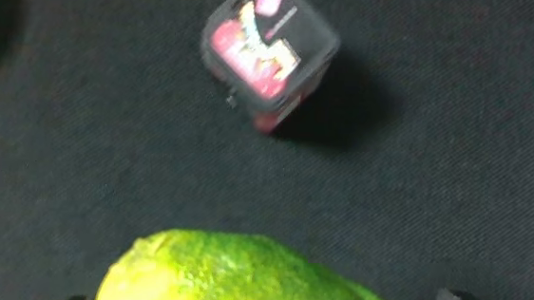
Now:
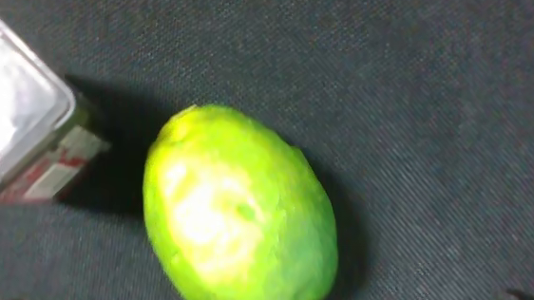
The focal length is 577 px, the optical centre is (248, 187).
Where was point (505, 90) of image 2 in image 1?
out of view
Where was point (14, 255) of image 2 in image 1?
[235, 174]
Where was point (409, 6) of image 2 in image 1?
out of view
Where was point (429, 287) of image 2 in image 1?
out of view
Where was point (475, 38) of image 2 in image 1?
out of view
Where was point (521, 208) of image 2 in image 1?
out of view
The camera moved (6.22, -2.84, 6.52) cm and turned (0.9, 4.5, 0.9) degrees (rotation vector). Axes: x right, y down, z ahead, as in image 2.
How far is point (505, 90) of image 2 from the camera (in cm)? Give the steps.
In image 1: out of view, so can't triangulate
Depth by eye: about 24.7 cm
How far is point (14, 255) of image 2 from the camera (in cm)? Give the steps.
In image 1: (235, 174)
Lens distortion: small
With the camera's turn undone = (235, 174) rotated by (-0.9, -4.5, -0.9) degrees = (189, 184)
Shift in x = 189 - 14 = 175 px
Pixels from centre = 189 - 248 = -59 px
Depth = (focal length * move right - pixels from centre * move ahead) / shift = (577 * 6.22 - (-59) * 6.52) / 175 = (3588.94 - (-384.68)) / 175 = 3973.62 / 175 = 22.7 cm
